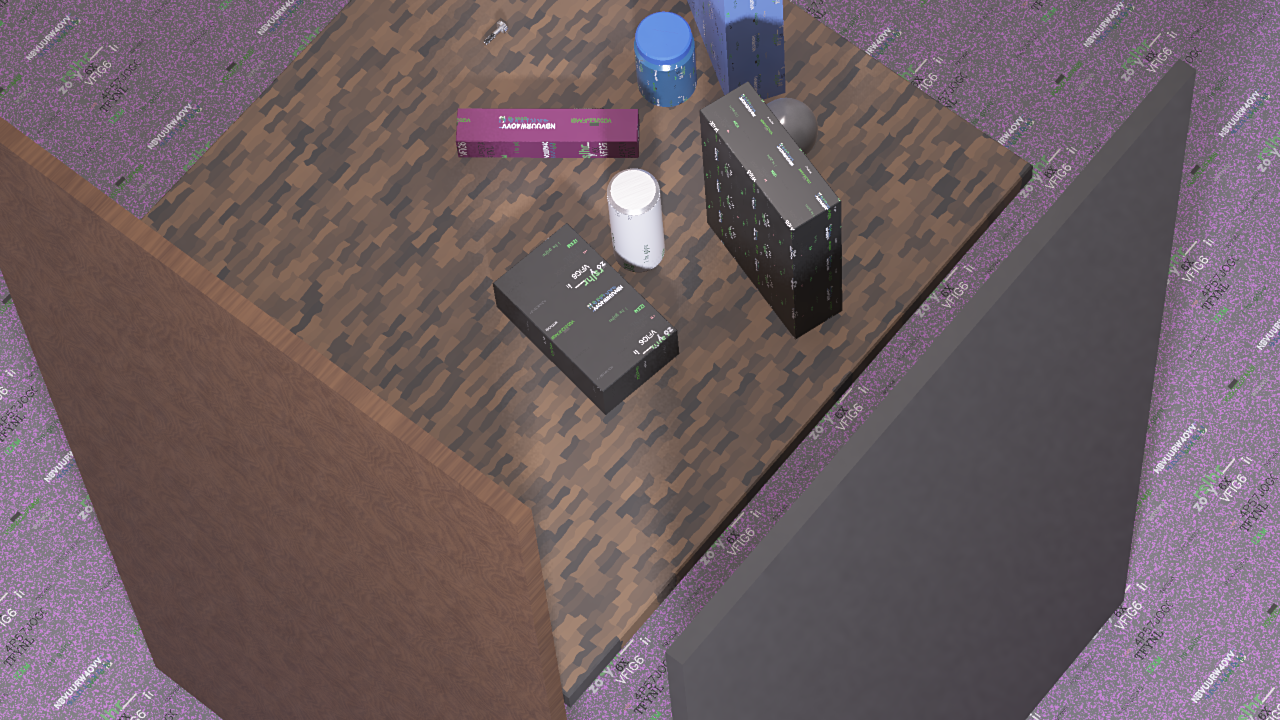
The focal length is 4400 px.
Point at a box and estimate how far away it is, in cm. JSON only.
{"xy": [547, 133], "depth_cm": 453.8}
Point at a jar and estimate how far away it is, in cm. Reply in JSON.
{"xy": [665, 59], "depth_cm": 449.5}
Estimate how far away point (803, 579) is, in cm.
408.0
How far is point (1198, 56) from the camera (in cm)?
564.9
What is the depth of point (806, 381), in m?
4.441
